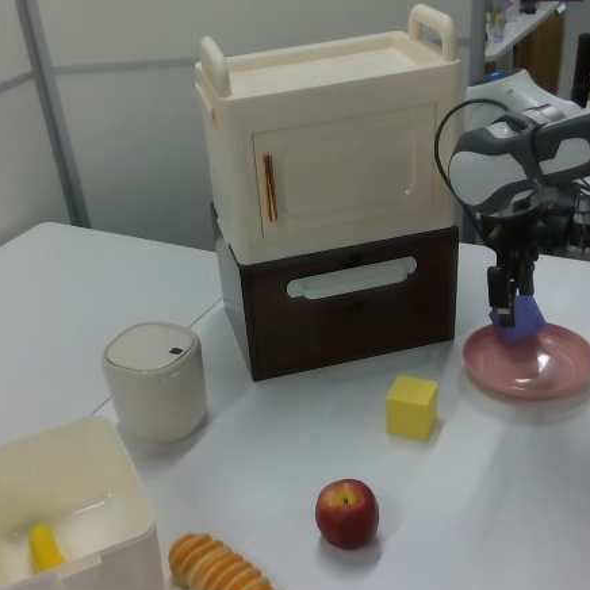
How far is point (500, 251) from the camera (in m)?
1.137
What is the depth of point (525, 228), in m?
1.115
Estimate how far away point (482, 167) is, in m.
0.943
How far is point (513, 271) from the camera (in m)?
1.150
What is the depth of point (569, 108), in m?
0.980
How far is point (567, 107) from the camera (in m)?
0.982
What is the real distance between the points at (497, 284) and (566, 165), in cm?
29.8
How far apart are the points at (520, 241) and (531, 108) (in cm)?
19.6
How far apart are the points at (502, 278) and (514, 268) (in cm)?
4.2
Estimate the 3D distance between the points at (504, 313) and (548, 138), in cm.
35.7
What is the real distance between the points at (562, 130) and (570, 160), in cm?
3.1
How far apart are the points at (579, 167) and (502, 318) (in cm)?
36.4
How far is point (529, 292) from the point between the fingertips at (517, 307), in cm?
4.4
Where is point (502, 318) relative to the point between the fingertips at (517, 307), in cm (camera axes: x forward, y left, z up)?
-4.5, 3.4, -1.6
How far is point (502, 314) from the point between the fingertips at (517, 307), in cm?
6.1
